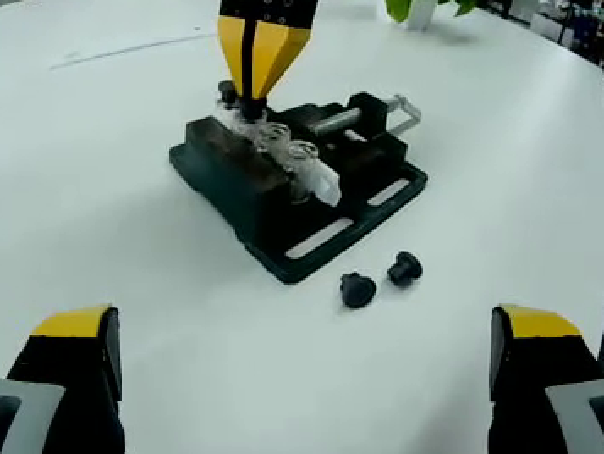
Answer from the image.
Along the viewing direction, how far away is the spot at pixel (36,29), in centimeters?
Looks like 44.8 cm.
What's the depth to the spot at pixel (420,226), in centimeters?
Around 24.3 cm.
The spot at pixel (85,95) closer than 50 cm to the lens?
yes
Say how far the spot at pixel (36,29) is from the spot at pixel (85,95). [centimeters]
It's about 36.8 cm.
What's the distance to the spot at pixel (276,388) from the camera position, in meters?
Close to 0.151 m.
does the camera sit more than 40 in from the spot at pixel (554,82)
no
